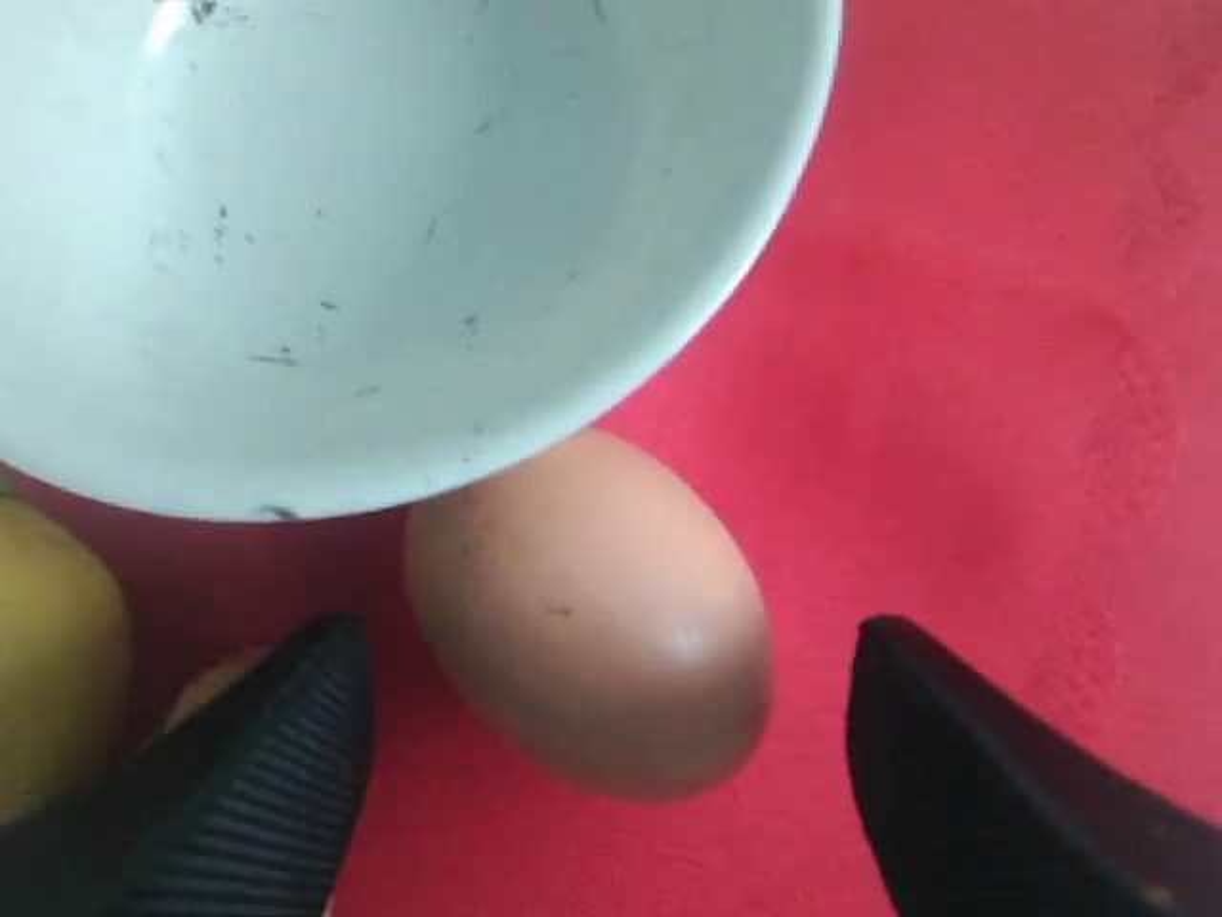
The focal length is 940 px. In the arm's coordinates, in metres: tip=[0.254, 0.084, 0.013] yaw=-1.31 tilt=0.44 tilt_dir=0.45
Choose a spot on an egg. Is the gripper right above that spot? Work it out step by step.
Egg: at (587, 602)
Spot straight below the gripper: (619, 686)
Offset right in the picture ≈ -0.003 m
Offset up in the picture ≈ 0.011 m
Picture right, in the arm's axes = (cos(yaw), sin(yaw)) = (cos(-1.31), sin(-1.31)) = (0.258, -0.966)
Picture up, in the arm's axes = (-sin(yaw), cos(yaw)) = (0.966, 0.258)
Move = offset right × picture right + offset up × picture up = -0.003 × (0.258, -0.966) + 0.011 × (0.966, 0.258) = (0.010, 0.006) m
Goal = tip + move = (0.254, 0.084) + (0.010, 0.006) = (0.264, 0.090) m
Distance to move = √(0.010² + 0.006²) = 0.012 m
Lined up (within 0.02 m)? 0.012 < 0.02, so yes
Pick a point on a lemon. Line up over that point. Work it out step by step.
Lemon: at (65, 629)
Spot straight below the gripper: (619, 686)
Offset right in the picture ≈ -0.069 m
Offset up in the picture ≈ 0.006 m
Picture right, in the arm's axes = (cos(yaw), sin(yaw)) = (cos(-1.31), sin(-1.31)) = (0.258, -0.966)
Picture up, in the arm's axes = (-sin(yaw), cos(yaw)) = (0.966, 0.258)
Move = offset right × picture right + offset up × picture up = -0.069 × (0.258, -0.966) + 0.006 × (0.966, 0.258) = (-0.012, 0.068) m
Goal = tip + move = (0.254, 0.084) + (-0.012, 0.068) = (0.242, 0.152) m
Distance to move = √((-0.012)² + 0.068²) = 0.069 m
Lined up before moving (within 0.02 m)? 0.069 ≥ 0.02, so no
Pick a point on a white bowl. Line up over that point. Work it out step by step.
White bowl: at (337, 253)
Spot straight below the gripper: (619, 686)
Offset right in the picture ≈ -0.048 m
Offset up in the picture ≈ 0.063 m
Picture right, in the arm's axes = (cos(yaw), sin(yaw)) = (cos(-1.31), sin(-1.31)) = (0.258, -0.966)
Picture up, in the arm's axes = (-sin(yaw), cos(yaw)) = (0.966, 0.258)
Move = offset right × picture right + offset up × picture up = -0.048 × (0.258, -0.966) + 0.063 × (0.966, 0.258) = (0.048, 0.063) m
Goal = tip + move = (0.254, 0.084) + (0.048, 0.063) = (0.302, 0.147) m
Distance to move = √(0.048² + 0.063²) = 0.079 m
Lined up before moving (within 0.02 m)? 0.079 ≥ 0.02, so no
